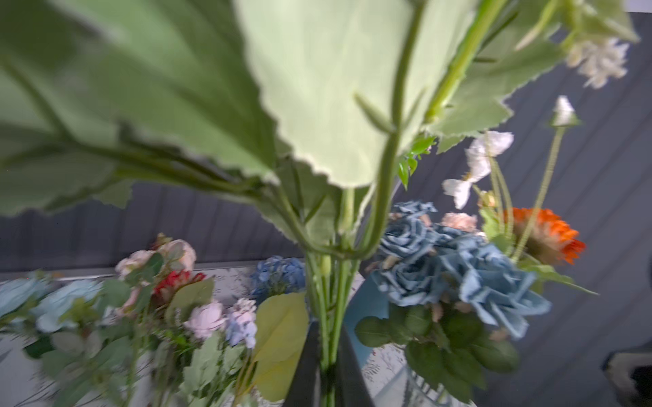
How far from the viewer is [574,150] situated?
558mm

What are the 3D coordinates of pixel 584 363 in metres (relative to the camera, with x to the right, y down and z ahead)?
(0.581, 0.335, 0.512)

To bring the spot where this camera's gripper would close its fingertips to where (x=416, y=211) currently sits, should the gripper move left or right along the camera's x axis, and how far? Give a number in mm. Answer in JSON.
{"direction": "right", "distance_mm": 122}

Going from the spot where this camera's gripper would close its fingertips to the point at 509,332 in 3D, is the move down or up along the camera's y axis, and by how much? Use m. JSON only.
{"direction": "down", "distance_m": 0.053}

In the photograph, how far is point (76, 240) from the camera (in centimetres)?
41.9

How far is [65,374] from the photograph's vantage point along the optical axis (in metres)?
0.284

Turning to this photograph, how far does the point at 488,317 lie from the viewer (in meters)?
0.202

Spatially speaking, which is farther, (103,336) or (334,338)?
(103,336)

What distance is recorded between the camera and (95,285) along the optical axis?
354mm

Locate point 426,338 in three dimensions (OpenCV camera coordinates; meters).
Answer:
(0.118, 0.149, 0.270)

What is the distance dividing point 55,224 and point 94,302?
15.9 cm

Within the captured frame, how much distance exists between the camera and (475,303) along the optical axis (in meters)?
0.208

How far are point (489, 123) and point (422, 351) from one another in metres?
0.269

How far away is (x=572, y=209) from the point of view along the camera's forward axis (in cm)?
55.0

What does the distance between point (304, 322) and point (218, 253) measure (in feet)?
1.052

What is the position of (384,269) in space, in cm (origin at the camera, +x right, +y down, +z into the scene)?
(7.0, 7.4, 27.5)

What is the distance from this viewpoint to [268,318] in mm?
412

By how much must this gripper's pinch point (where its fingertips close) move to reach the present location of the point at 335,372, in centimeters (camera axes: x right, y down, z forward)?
(0.4, -0.1, -2.2)

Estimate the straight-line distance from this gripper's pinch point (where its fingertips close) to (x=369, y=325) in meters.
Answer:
0.251

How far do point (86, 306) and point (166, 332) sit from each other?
0.124m

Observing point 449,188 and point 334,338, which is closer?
point 334,338

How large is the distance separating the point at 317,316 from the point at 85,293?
1.485 ft

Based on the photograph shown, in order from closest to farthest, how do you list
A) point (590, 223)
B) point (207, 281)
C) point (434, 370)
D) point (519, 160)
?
point (434, 370), point (207, 281), point (590, 223), point (519, 160)

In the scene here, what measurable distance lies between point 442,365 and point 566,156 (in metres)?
0.627

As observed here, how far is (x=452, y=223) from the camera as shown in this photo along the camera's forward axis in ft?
1.236

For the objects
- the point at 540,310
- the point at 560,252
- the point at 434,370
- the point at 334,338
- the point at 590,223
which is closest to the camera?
the point at 334,338

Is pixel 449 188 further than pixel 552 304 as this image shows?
No
